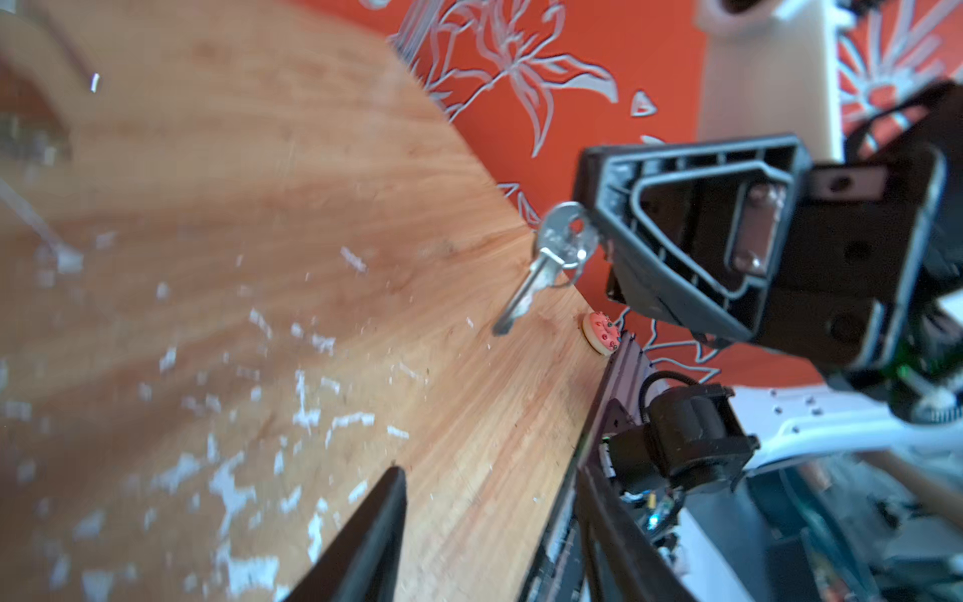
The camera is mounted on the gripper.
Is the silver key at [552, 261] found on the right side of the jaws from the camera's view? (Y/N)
Y
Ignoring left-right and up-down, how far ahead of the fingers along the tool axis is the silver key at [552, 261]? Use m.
0.028 meters
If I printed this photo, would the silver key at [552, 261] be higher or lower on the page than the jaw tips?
higher
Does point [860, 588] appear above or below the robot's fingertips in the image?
below
